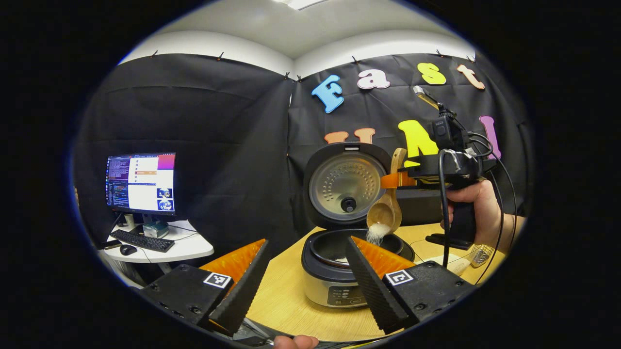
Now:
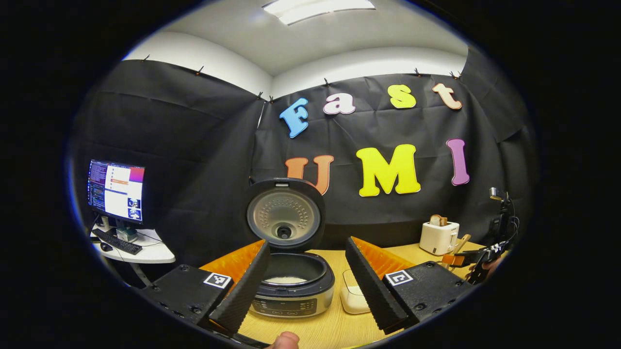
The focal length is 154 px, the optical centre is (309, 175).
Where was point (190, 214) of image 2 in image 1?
[226, 198]
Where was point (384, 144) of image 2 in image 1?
[424, 117]
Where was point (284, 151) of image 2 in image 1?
[322, 126]
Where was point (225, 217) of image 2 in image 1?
[264, 199]
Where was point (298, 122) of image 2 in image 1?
[333, 97]
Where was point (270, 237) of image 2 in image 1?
[331, 212]
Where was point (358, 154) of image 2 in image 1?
[400, 126]
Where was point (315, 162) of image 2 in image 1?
[356, 135]
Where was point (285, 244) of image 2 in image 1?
[347, 219]
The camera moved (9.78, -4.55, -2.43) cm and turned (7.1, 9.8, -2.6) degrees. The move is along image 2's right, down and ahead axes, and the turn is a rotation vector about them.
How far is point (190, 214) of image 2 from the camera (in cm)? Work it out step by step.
In image 1: (226, 198)
Lens distortion: too large to triangulate
Depth by eye: about 69.3 cm
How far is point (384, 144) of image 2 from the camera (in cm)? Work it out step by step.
In image 1: (424, 117)
Lens distortion: too large to triangulate
Depth by eye: about 73.6 cm
